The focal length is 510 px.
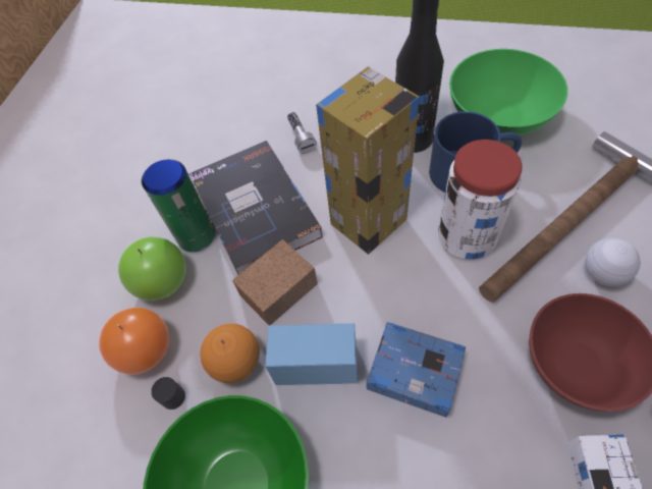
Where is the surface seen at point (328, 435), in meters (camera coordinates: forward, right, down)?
(0.544, 0.003, 0.205)

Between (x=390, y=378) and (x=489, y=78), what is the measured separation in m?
0.503

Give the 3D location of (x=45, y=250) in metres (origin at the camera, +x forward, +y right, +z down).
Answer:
(0.703, -0.390, 0.008)

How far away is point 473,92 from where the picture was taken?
2.567 feet

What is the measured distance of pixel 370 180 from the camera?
53.5 centimetres

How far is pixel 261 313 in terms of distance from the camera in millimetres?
597

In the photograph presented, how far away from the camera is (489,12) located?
84.25 inches

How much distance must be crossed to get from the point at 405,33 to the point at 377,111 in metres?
0.475

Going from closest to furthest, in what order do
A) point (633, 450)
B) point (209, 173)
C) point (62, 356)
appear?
point (633, 450), point (62, 356), point (209, 173)

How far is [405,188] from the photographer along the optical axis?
61.7 centimetres

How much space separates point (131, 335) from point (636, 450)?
538mm

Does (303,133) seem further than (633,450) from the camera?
Yes

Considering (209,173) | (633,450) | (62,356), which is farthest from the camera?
(209,173)

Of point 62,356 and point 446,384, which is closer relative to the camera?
point 446,384

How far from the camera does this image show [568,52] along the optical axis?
0.833 m

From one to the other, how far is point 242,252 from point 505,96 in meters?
0.473

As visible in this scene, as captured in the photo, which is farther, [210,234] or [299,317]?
[210,234]

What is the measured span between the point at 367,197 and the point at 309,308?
0.533 feet

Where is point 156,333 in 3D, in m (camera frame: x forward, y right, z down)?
(0.564, -0.189, 0.099)

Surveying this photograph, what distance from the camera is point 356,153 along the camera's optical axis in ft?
1.674

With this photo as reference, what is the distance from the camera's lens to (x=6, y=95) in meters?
0.882

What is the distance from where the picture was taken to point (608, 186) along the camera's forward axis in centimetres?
65.7

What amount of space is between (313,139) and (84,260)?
36.1 centimetres
